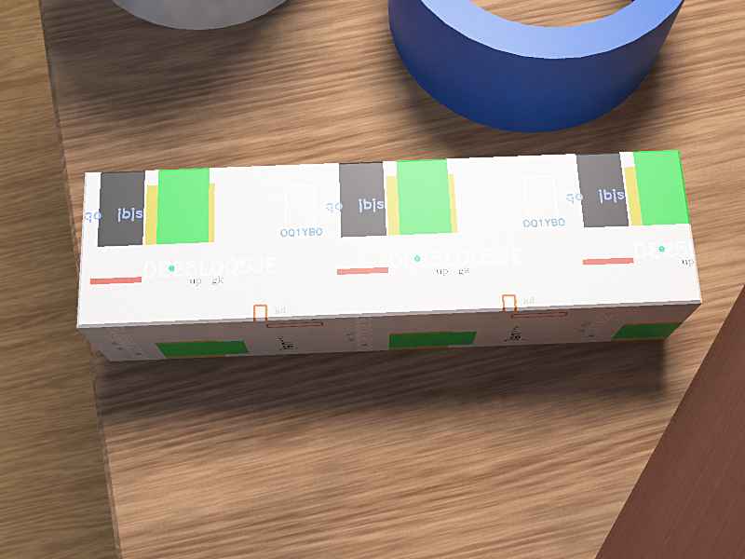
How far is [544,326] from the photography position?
0.997 ft

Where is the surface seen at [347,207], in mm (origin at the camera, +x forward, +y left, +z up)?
(297, 7, 21)

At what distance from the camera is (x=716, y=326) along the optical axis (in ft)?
1.068

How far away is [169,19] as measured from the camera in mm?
356

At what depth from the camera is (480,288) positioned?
289mm

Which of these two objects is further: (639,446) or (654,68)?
(654,68)

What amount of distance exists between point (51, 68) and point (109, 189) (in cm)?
8.2

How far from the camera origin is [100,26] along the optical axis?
1.186ft

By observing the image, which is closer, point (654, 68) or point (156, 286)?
point (156, 286)

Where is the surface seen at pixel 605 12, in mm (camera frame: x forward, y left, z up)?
(362, -82, 94)

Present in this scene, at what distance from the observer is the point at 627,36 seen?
304 millimetres

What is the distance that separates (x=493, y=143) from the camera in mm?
346

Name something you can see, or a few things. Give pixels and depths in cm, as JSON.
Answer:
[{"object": "box", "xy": [386, 255], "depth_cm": 29.2}]

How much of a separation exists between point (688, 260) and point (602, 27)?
0.074 metres

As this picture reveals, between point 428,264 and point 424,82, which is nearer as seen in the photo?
point 428,264

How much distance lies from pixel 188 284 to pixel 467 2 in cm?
11.8

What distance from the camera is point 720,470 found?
0.706 feet

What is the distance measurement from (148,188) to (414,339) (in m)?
0.091
